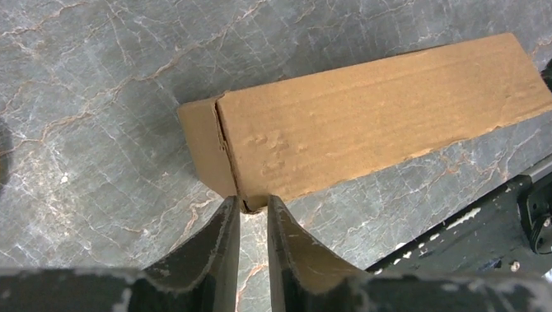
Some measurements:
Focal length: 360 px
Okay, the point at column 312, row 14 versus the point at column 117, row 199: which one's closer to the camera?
The point at column 117, row 199.
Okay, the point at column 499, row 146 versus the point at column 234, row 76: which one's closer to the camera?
The point at column 234, row 76.
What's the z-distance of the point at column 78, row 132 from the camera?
0.204 metres.
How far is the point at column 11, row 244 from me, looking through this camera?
0.194 metres.
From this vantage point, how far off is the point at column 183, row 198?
0.233 metres.
